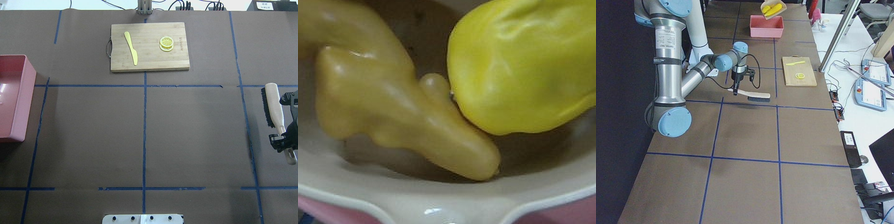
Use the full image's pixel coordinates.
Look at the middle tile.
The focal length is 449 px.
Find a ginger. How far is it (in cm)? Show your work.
Pixel: (381, 95)
Endpoints: (321, 127), (392, 32)
Size in pixels = √((392 − 321)² + (127 − 32)²) = 119 px
Physical size ≈ 4.7 cm
Depth = focal length × physical size ÷ size in pixels = 449 × 4.7 ÷ 119 = 17.7 cm
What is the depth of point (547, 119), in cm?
16.6
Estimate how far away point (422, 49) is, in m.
0.209
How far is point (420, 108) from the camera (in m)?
0.174
